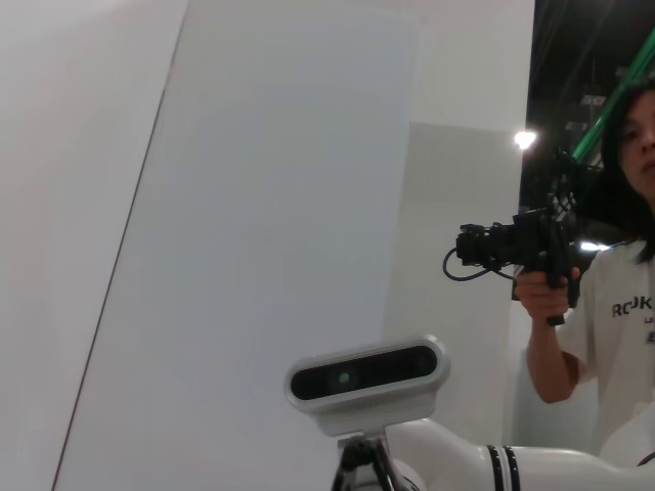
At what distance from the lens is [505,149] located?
203.6 centimetres

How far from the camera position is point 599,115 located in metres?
4.184

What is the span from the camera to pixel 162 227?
0.918 metres

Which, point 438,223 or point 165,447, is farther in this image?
point 438,223

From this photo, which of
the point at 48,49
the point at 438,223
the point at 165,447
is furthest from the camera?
the point at 438,223

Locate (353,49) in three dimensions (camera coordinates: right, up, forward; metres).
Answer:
(0.054, 0.329, 1.036)

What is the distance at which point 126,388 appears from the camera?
84.1 centimetres

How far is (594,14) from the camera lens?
11.798ft

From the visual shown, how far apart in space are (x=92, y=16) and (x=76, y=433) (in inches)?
20.57

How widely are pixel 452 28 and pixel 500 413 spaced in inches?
52.58

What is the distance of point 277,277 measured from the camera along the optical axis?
35.70 inches

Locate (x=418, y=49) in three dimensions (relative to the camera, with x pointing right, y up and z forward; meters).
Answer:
(0.162, 0.332, 1.045)

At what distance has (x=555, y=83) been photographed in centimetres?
411.1

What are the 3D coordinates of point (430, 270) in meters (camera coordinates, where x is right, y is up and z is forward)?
(0.342, -0.069, 1.945)

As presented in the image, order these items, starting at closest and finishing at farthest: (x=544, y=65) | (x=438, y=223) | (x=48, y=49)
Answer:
(x=48, y=49), (x=438, y=223), (x=544, y=65)

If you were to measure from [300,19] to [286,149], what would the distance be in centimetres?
24.3

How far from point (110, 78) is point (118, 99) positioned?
3.4 cm

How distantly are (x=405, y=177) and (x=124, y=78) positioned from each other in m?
1.344

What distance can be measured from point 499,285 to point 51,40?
1.511m

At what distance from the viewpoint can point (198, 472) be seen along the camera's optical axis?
81.4cm

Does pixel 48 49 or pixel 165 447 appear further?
pixel 165 447

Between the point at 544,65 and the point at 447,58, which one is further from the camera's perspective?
the point at 544,65

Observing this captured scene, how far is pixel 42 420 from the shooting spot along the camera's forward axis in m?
0.750
